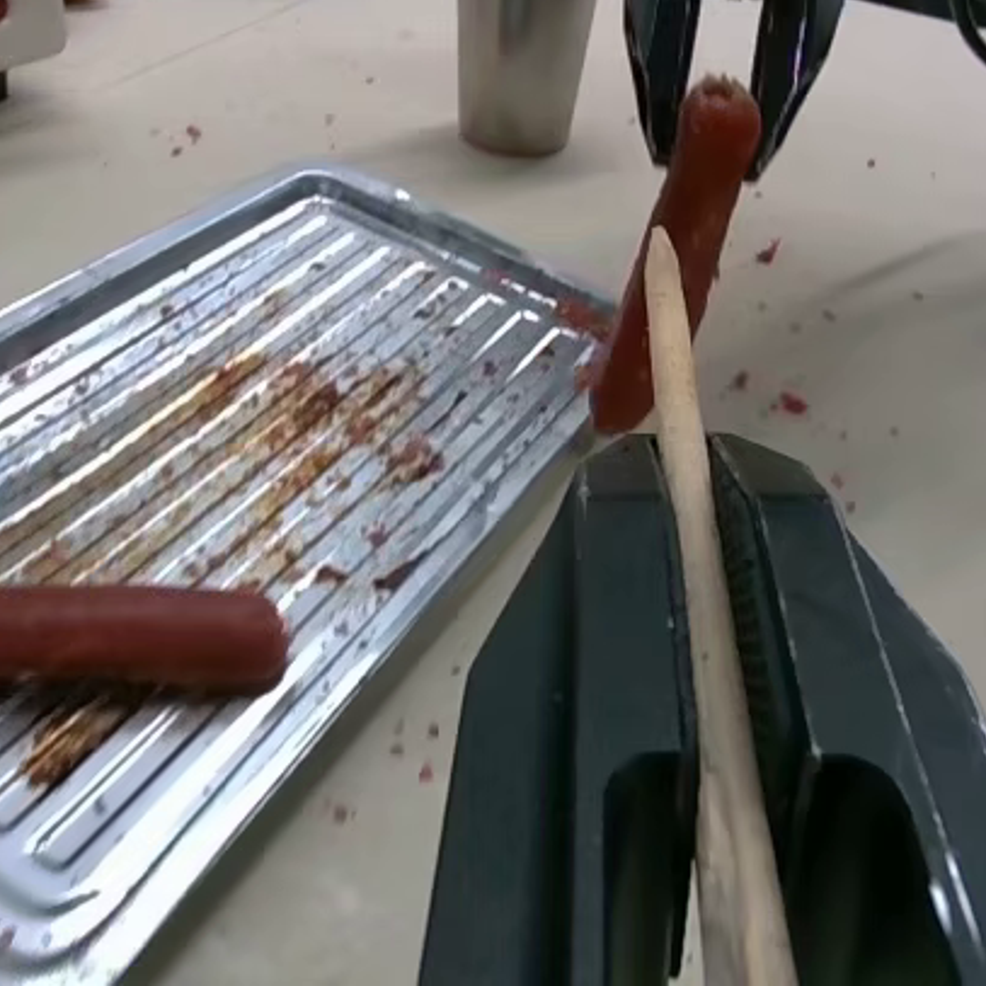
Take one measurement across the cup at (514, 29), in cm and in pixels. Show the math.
Real size ≈ 5.2 cm
Edge pixels: (459, 29), (589, 29)
Size in the image = 589 − 459 = 130 px
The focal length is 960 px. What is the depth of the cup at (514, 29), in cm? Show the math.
Distance from the camera = focal length × real size / size in the image = 960 × 5.2 / 130 = 38.4 cm
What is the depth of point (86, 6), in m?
0.457
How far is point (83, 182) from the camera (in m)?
0.325
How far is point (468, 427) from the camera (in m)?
0.252
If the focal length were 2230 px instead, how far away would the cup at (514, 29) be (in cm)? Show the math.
Distance from the camera = focal length × real size / size in the image = 2230 × 5.2 / 130 = 89.2 cm
